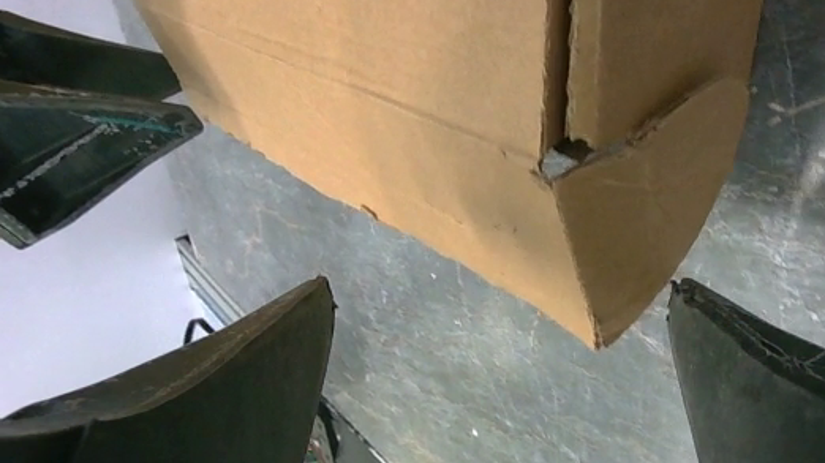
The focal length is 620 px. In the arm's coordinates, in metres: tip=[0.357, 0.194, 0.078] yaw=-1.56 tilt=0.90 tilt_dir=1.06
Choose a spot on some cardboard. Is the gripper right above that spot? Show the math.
Cardboard: pixel (416, 21)
Where the gripper would land: (527, 278)
Gap right in the image ≈ -0.025 m
Gap up in the image ≈ 0.060 m
Image right, in the arm's axes = (cos(yaw), sin(yaw)) = (cos(-1.56), sin(-1.56)) = (0.011, -1.000)
Image up, in the arm's axes = (-sin(yaw), cos(yaw)) = (1.000, 0.011)
Move = gap right × image right + gap up × image up = -0.025 × (0.011, -1.000) + 0.060 × (1.000, 0.011) = (0.060, 0.026) m
Target = tip + move = (0.357, 0.194) + (0.060, 0.026) = (0.417, 0.220) m
Distance to move = √(0.060² + 0.026²) = 0.065 m
Lined up (within 0.02 m)? 0.065 ≥ 0.02, so no
